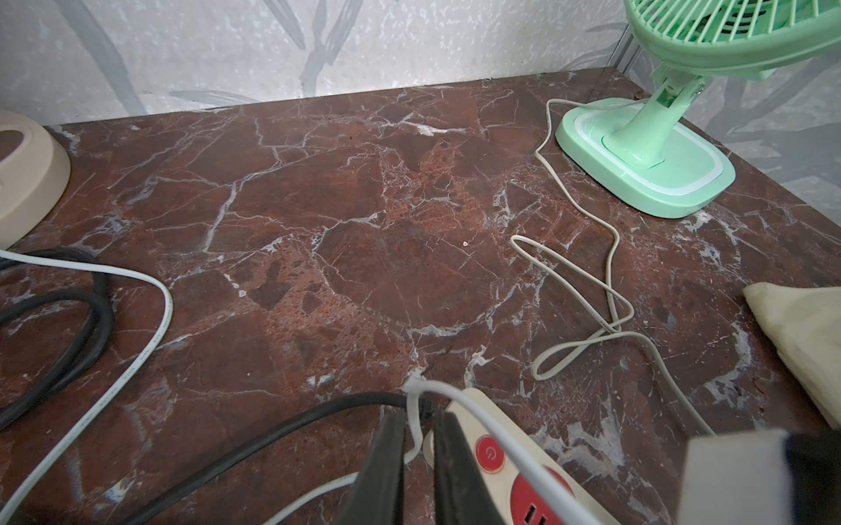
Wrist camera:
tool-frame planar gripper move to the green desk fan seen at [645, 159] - 27.3cm right, 3.1cm up
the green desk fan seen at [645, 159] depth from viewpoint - 35.3cm
